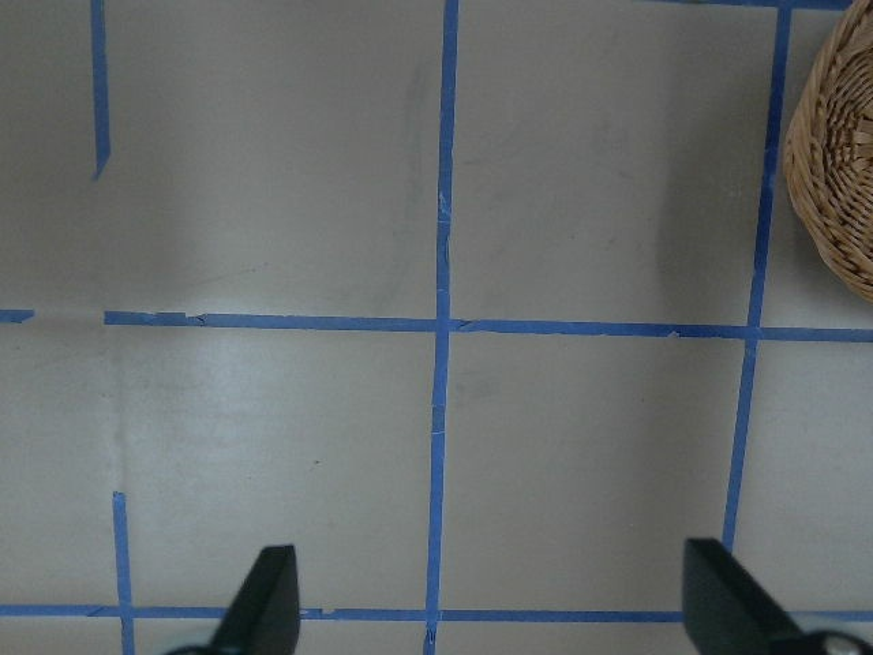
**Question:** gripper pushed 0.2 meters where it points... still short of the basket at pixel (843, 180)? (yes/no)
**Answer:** yes

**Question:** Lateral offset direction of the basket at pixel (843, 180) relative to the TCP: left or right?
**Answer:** Right for the basket at pixel (843, 180).

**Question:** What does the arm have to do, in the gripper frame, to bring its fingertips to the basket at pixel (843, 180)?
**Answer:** Go 0.273 meters to the right, 0.133 meters up and 0.307 meters forward.

